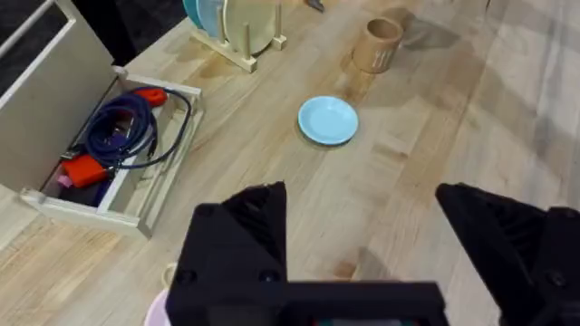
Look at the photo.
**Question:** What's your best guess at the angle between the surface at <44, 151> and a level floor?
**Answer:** ~81 deg

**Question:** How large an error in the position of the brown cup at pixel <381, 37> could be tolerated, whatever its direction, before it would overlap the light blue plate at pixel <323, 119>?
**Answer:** ~0.074m

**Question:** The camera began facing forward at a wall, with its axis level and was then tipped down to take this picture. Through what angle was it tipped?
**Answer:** ~58 deg

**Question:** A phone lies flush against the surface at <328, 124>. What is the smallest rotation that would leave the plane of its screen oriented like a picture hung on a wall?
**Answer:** ~89 deg

